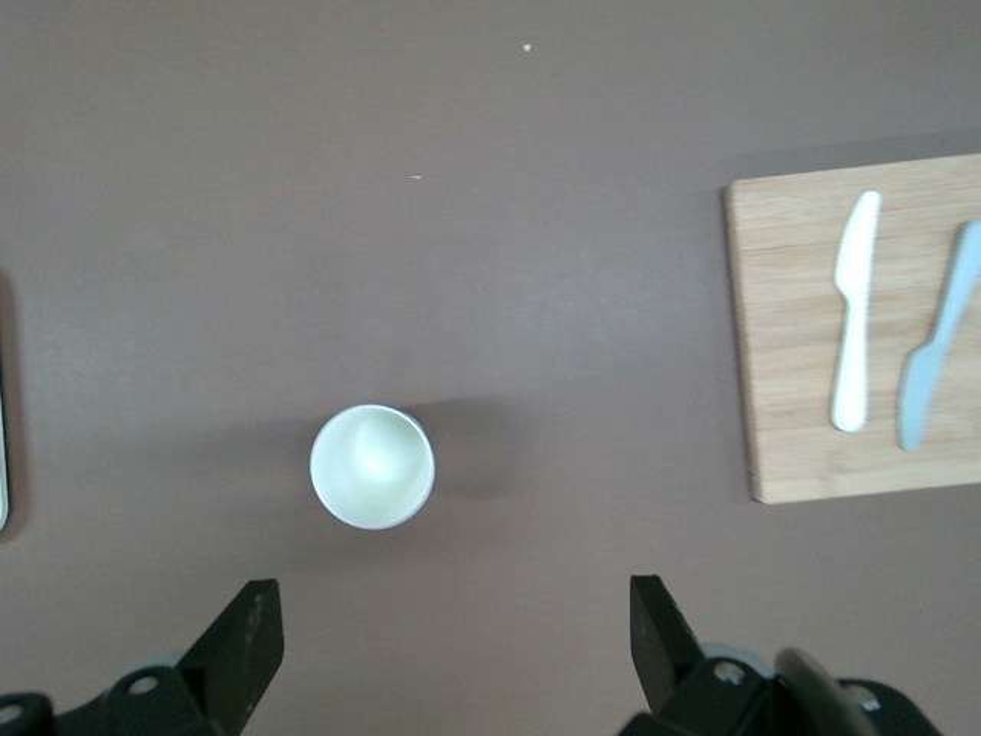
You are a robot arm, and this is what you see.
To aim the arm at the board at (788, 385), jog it 229 mm right and 17 mm up.
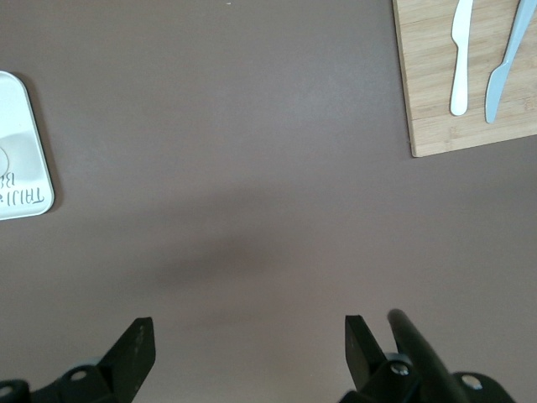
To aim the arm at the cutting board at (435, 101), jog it 253 mm right and 171 mm up.
